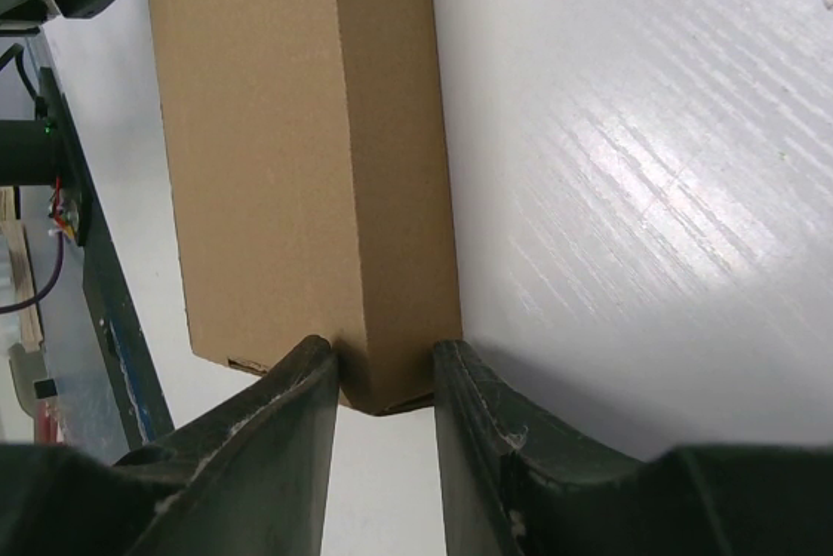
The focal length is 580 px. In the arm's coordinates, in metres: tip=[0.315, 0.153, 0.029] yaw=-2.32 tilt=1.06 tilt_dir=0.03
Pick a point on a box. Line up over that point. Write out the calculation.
Box: at (297, 39)
Where the gripper would land: (386, 348)
Error right in the picture ≈ -0.021 m
Error up in the picture ≈ 0.077 m
Picture right, in the arm's axes = (cos(yaw), sin(yaw)) = (cos(-2.32), sin(-2.32)) = (-0.681, -0.732)
Picture up, in the arm's axes = (-sin(yaw), cos(yaw)) = (0.732, -0.681)
Move = error right × picture right + error up × picture up = -0.021 × (-0.681, -0.732) + 0.077 × (0.732, -0.681) = (0.071, -0.037) m
Target = tip + move = (0.315, 0.153) + (0.071, -0.037) = (0.386, 0.116) m
Distance to move = √(0.071² + (-0.037)²) = 0.080 m
Lined up before the move (within 0.02 m)? 0.080 ≥ 0.02, so no
